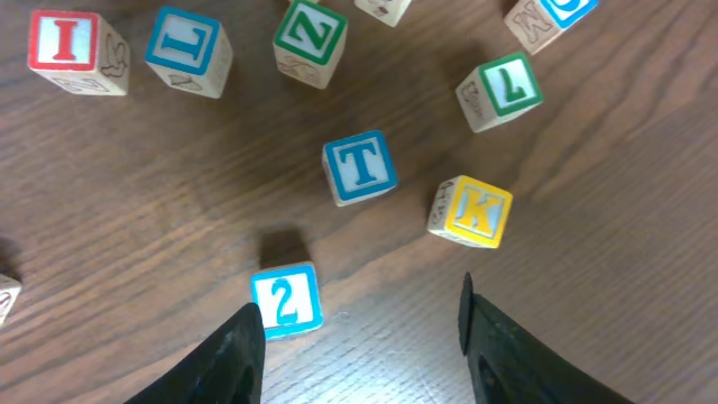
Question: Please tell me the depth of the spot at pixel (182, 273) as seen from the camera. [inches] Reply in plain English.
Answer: Relative to the camera, the spot at pixel (182, 273) sits at a depth of 8 inches.

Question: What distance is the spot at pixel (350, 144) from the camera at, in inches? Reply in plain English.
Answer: In this image, the depth of the spot at pixel (350, 144) is roughly 7 inches.

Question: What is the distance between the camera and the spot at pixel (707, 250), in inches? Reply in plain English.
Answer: The scene depth at the spot at pixel (707, 250) is 9 inches.

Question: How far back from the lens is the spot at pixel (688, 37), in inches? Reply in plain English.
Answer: The spot at pixel (688, 37) is at a depth of 10 inches.

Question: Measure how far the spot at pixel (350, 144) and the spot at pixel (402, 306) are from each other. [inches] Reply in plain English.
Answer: The 3D distance between the spot at pixel (350, 144) and the spot at pixel (402, 306) comes to 4 inches.

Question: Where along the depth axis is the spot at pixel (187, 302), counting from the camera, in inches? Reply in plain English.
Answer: The spot at pixel (187, 302) is at a depth of 8 inches.

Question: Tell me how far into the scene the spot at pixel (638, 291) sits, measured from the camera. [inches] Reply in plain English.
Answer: The distance between the lens and the spot at pixel (638, 291) is 9 inches.

